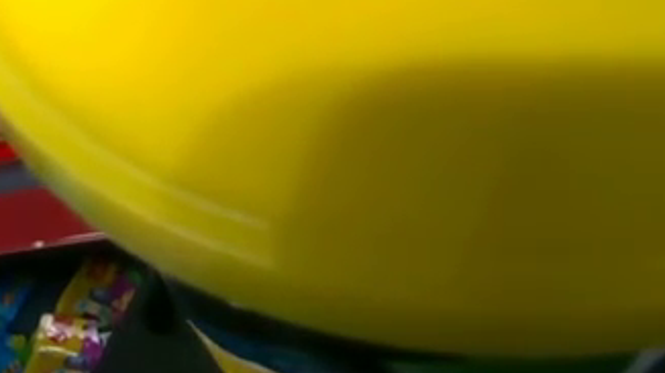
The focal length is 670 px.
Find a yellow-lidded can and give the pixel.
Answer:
(464, 47)

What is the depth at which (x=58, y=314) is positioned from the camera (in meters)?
0.845

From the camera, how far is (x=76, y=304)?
2.796ft

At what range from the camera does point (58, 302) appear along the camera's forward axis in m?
0.864

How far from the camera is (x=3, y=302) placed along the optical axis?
87.5 cm

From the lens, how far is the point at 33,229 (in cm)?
43.6

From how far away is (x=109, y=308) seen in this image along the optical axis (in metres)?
0.843

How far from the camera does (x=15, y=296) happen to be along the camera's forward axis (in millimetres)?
878
